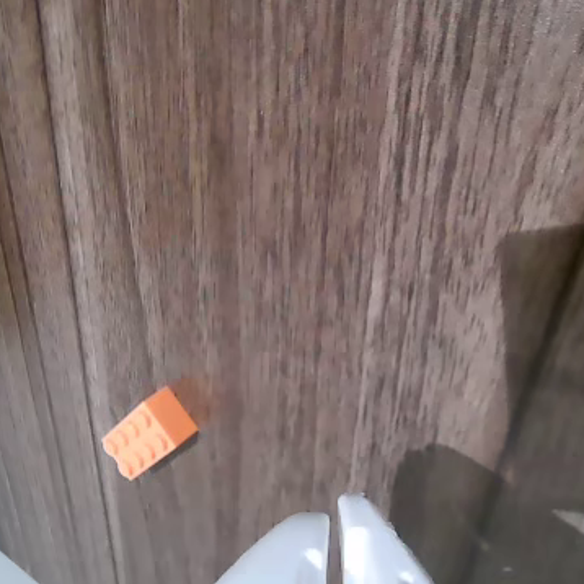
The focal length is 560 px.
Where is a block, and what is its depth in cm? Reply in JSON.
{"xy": [157, 428], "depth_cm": 17.1}
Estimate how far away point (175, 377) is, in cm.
17.6
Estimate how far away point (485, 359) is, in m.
0.112
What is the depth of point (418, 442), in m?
0.129
